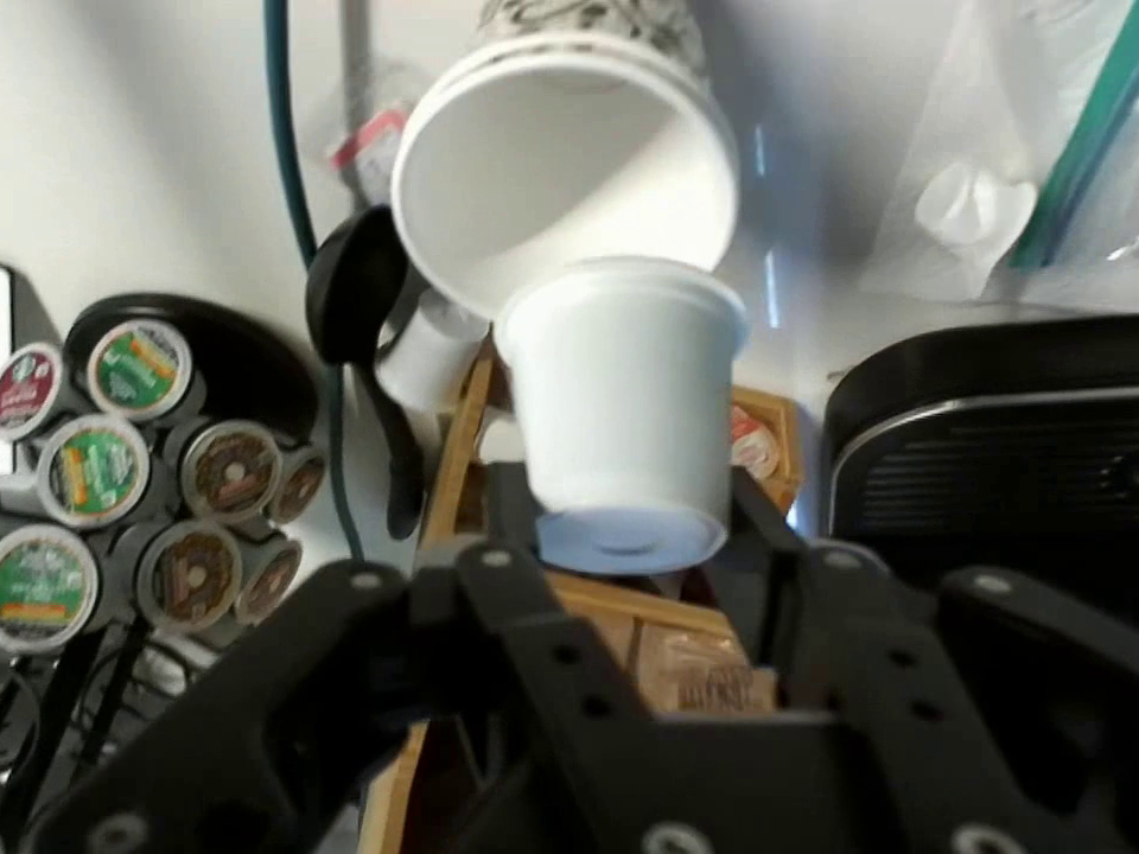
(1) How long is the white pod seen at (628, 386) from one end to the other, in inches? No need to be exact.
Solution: 2 inches.
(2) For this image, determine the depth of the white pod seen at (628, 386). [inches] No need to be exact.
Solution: 6 inches.
